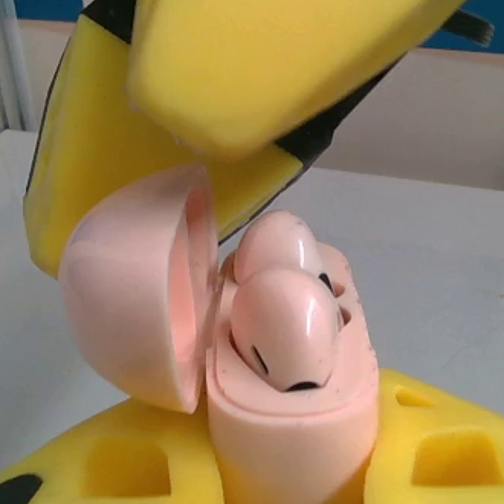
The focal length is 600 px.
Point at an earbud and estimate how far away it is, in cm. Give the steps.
Pixel: (283, 310)
Edges: (284, 268), (284, 390)
Span in pixels = 390 - 268 = 122 px
Actual span ≈ 1.4 cm
Depth = focal length × actual span / span in pixels = 600 × 1.4 / 122 = 6.9 cm
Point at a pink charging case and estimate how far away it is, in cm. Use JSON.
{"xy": [148, 295], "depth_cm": 6.4}
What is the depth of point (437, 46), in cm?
63.4
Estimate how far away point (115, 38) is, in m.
0.123
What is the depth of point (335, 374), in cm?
6.8
